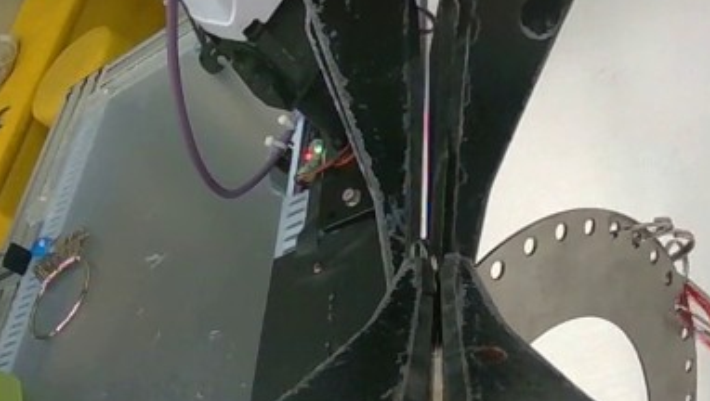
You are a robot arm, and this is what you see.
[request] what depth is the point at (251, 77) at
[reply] 594 mm
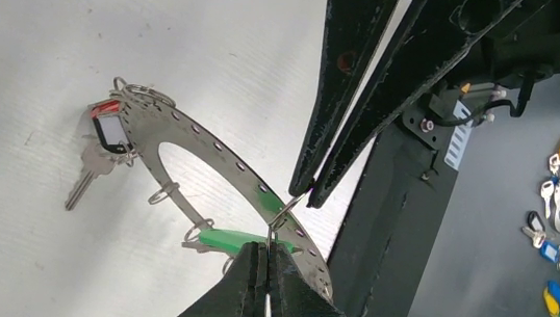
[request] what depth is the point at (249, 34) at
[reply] 382 mm
